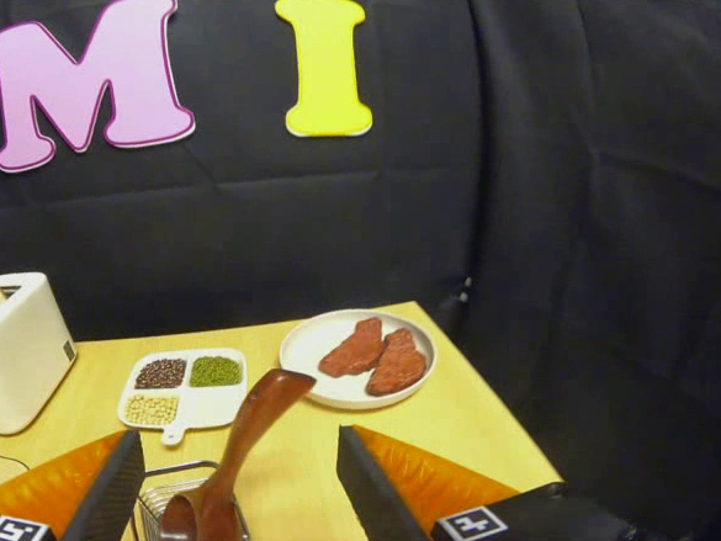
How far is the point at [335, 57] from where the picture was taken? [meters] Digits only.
0.618
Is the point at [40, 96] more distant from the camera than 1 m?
no
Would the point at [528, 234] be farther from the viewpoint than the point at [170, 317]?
yes
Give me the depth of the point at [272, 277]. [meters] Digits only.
0.722
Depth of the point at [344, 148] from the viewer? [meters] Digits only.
0.687
